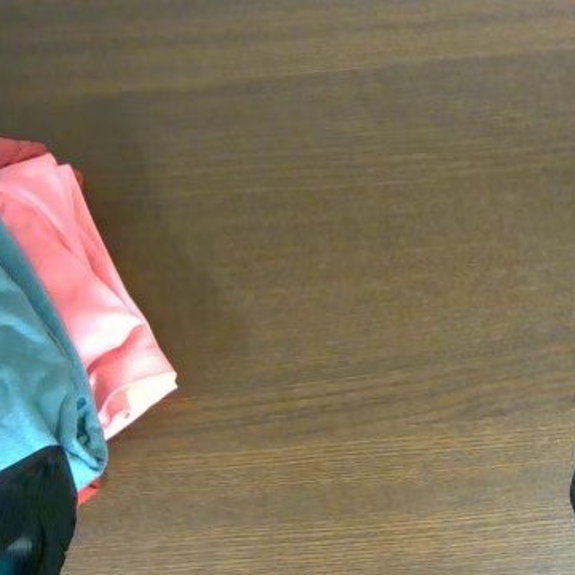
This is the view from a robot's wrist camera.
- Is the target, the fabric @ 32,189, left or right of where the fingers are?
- The fabric @ 32,189 is positioned to the gripper's left.
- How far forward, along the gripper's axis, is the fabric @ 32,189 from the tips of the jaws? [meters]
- Measured along the approach axis, the fingertips are short of the fabric @ 32,189 by 0.234 meters.
